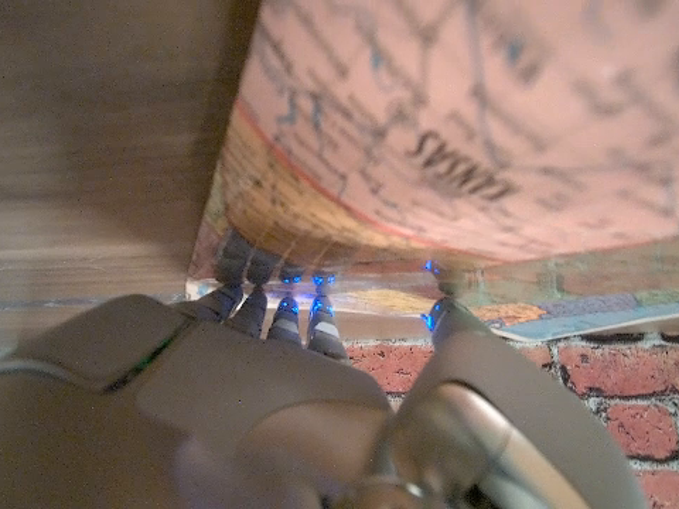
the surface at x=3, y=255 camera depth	10.4 centimeters.
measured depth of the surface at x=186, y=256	11.1 centimeters.
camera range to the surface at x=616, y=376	45.1 centimeters.
